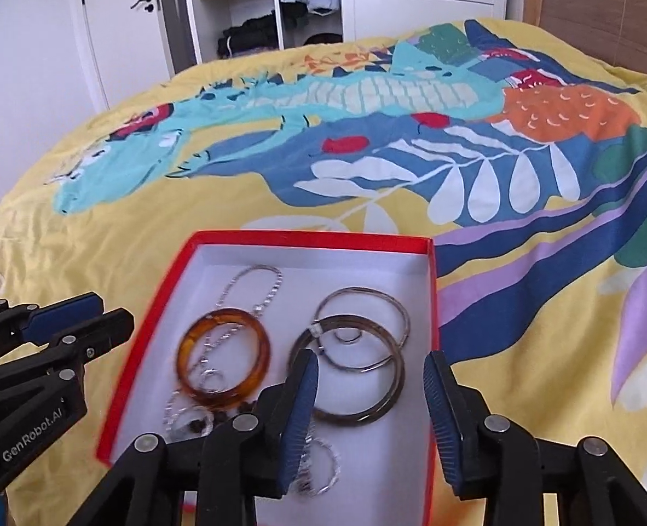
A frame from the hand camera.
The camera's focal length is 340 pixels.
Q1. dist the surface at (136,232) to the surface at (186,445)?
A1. 14.0 inches

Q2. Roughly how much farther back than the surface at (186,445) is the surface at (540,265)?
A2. 6.0 inches

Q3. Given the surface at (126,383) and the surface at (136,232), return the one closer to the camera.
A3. The surface at (126,383)

